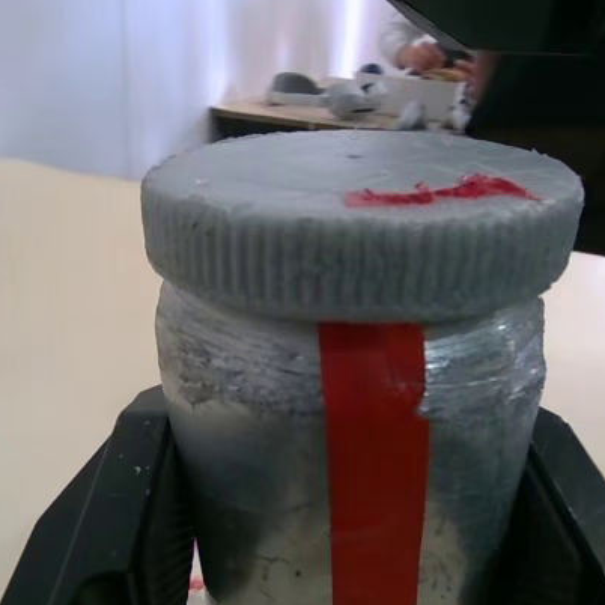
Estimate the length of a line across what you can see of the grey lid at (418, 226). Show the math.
Physical size ≈ 4.5 cm
Edges: (143, 223), (575, 229)
Size in pixels = √((575 − 143)² + (229 − 223)²) = 432 px
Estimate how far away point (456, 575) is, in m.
0.067
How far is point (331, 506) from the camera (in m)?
0.061
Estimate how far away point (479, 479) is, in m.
0.062
